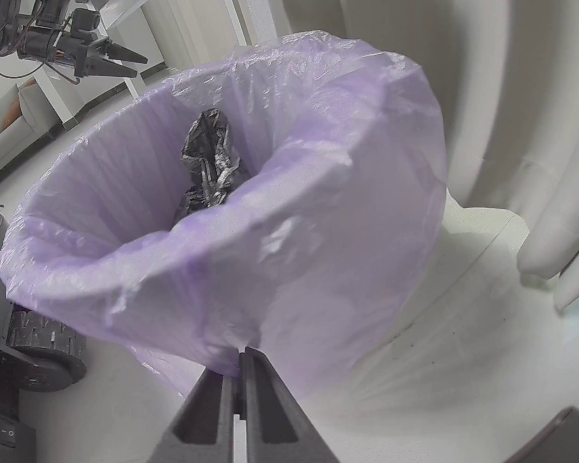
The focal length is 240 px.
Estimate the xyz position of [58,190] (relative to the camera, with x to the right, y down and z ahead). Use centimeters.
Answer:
(-16.1, -2.9, 11.8)

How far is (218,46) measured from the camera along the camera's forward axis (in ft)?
2.626

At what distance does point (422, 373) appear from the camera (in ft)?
0.714

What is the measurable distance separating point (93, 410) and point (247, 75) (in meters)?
0.428

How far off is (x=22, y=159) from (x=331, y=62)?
274.7 cm

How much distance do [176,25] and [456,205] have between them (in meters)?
1.558

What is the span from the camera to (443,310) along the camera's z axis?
255 millimetres

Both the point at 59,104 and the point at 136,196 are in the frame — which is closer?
the point at 136,196

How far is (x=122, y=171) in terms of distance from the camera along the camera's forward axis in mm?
182

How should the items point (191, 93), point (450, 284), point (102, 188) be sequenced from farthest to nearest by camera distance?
1. point (450, 284)
2. point (191, 93)
3. point (102, 188)

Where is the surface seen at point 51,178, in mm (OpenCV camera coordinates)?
(-167, -39, 116)

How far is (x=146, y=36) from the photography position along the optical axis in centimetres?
174.8

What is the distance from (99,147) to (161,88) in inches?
3.20

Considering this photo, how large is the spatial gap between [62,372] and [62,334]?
0.053m

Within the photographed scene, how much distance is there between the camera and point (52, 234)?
0.083 meters

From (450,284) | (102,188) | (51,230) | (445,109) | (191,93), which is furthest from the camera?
(445,109)

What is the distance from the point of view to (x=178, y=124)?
20.3 cm

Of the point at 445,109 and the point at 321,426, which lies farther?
the point at 445,109

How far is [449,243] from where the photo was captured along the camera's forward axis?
30.8 centimetres

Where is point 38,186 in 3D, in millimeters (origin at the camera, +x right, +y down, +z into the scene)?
(-166, -31, 104)

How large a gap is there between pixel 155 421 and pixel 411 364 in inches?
11.26

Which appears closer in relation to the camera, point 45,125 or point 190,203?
point 190,203

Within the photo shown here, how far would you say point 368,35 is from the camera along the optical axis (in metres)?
0.298
